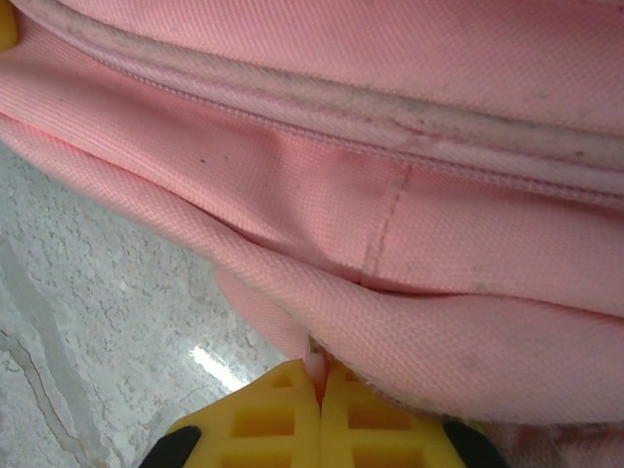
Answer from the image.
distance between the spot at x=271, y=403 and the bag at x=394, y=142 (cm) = 5.2
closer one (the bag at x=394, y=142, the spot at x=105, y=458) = bag at x=394, y=142
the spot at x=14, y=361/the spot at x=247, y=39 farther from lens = spot at x=14, y=361
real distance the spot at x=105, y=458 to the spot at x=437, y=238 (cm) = 16.3
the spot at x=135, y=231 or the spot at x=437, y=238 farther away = spot at x=135, y=231
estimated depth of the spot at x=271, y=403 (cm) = 7.2
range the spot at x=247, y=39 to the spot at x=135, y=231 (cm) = 12.0
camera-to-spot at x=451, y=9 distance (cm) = 6.3
